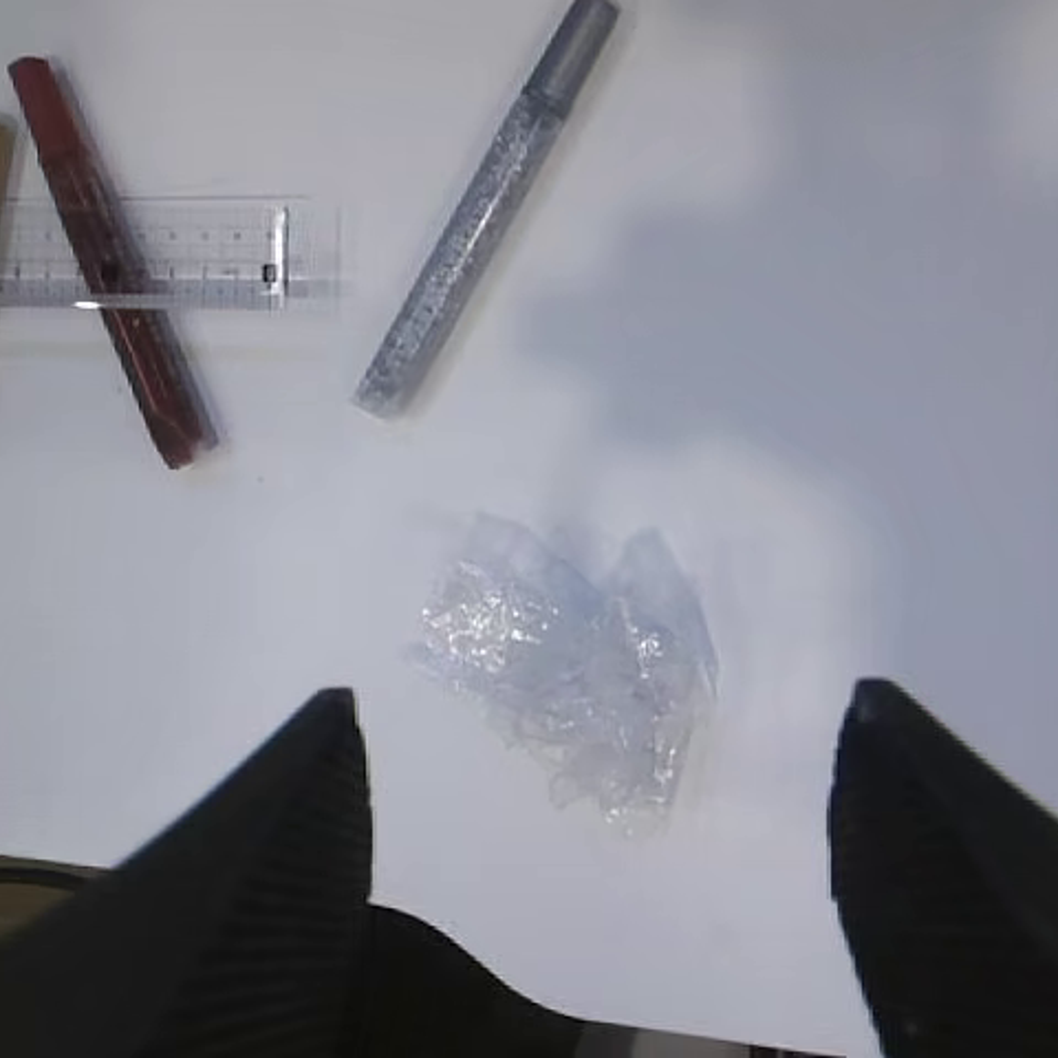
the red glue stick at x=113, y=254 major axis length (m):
0.128
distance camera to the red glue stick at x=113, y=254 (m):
0.321
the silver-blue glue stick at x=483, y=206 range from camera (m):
0.297
